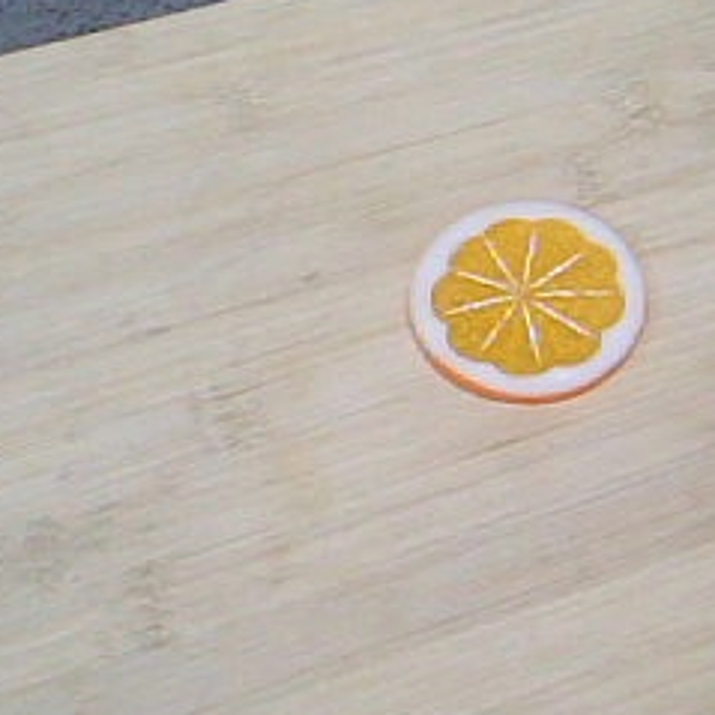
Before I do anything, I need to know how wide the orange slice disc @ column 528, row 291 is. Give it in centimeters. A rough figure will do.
roughly 6 centimeters
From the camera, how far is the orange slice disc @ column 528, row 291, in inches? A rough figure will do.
roughly 14 inches
